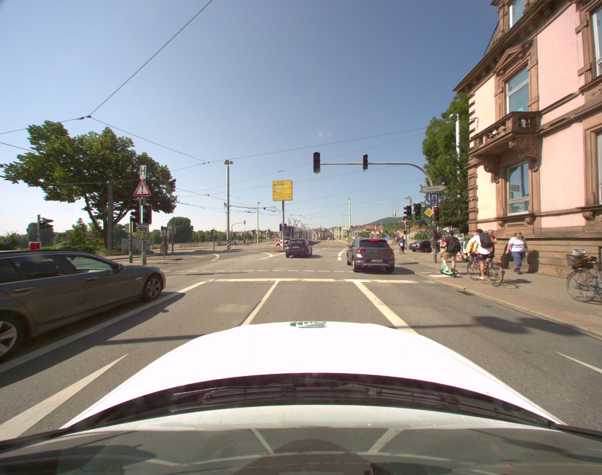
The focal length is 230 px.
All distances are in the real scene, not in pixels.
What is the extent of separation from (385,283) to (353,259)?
2.88m

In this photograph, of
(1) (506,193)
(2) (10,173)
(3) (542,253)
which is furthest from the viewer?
(2) (10,173)

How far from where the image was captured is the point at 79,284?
13.2 feet

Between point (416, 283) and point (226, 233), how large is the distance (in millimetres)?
29364

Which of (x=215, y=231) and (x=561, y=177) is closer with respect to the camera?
(x=561, y=177)

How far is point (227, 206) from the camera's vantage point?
3269cm

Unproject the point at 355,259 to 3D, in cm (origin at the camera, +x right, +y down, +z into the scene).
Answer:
(215, 99, 955)

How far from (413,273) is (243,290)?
718 centimetres

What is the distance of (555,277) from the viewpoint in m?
7.99

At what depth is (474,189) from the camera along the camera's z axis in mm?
12381

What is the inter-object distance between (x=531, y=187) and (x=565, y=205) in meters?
1.42

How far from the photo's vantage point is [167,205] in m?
28.1

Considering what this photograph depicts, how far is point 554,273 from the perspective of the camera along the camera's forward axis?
820 centimetres

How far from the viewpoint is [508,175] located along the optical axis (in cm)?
1043

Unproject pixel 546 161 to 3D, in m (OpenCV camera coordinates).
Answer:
(9.24, -2.84, 8.62)

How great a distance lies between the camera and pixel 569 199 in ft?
25.8

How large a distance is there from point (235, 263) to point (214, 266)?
154cm

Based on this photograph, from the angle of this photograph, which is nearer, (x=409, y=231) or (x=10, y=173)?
(x=10, y=173)

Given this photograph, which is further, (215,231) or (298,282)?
(215,231)

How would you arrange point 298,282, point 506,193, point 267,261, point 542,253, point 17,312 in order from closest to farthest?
point 17,312 < point 298,282 < point 542,253 < point 506,193 < point 267,261

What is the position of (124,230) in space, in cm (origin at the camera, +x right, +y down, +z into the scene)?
(-1169, -34, 1460)

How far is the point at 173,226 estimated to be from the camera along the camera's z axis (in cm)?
2717

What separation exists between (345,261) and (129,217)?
14126mm
